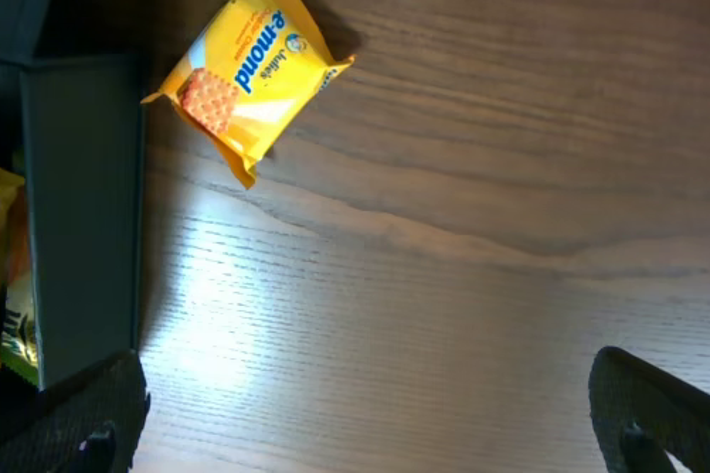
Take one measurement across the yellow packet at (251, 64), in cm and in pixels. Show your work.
Actual span ≈ 6.9 cm
Edge pixels: (199, 128), (302, 3)
Apparent span = sqrt((302 - 199)^2 + (128 - 3)^2) = 162 px
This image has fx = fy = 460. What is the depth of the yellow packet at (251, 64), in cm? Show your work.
Distance from the camera = focal length * actual span / apparent span = 460 * 6.9 / 162 = 19.6 cm
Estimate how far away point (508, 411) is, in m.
0.29
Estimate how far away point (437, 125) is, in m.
0.22
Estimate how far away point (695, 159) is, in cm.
22.9
